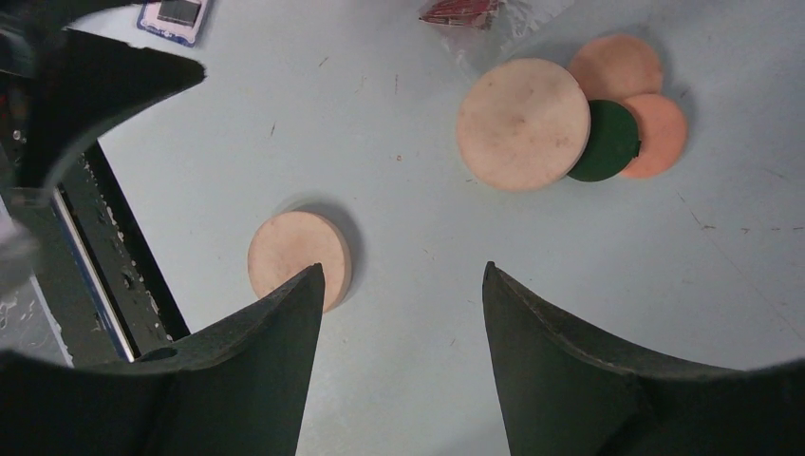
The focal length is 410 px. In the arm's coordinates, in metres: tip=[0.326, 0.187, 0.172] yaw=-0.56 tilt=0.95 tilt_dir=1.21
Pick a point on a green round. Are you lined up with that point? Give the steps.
Green round: pixel (613, 142)
Going straight down, the gripper lands at: (460, 256)
Gap right in the picture ≈ 0.099 m
Gap up in the picture ≈ 0.073 m
Picture right, in the arm's axes = (cos(yaw), sin(yaw)) = (cos(-0.56), sin(-0.56)) = (0.847, -0.531)
Picture up, in the arm's axes = (-sin(yaw), cos(yaw)) = (0.531, 0.847)
Move = gap right · picture right + gap up · picture up = 0.099 · (0.847, -0.531) + 0.073 · (0.531, 0.847) = (0.123, 0.009) m
Target = tip + move = (0.326, 0.187) + (0.123, 0.009) = (0.449, 0.196) m
Distance to move = √(0.123² + 0.009²) = 0.123 m
Lined up (within 0.02 m)? 0.123 ≥ 0.02, so no
